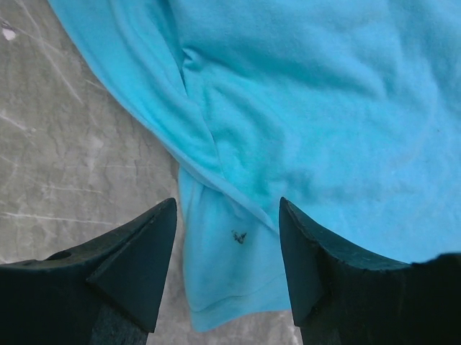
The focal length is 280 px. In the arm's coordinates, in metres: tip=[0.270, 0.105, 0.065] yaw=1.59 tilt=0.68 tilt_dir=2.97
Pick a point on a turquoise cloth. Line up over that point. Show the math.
Turquoise cloth: pixel (319, 103)
Spot straight below the gripper: (218, 183)
Offset right in the image: about 0.073 m
Offset up in the image: about 0.054 m
Image right, in the arm's axes = (cos(yaw), sin(yaw)) = (cos(1.59), sin(1.59)) = (-0.019, 1.000)
Image up, in the arm's axes = (-sin(yaw), cos(yaw)) = (-1.000, -0.019)
Move = offset right * image right + offset up * image up = 0.073 * (-0.019, 1.000) + 0.054 * (-1.000, -0.019) = (-0.055, 0.072) m
Goal = tip + move = (0.270, 0.105) + (-0.055, 0.072) = (0.215, 0.177) m
Length of the move = sqrt((-0.055)^2 + 0.072^2) = 0.091 m
Lined up before the move (within 0.02 m)? 0.091 >= 0.02, so no
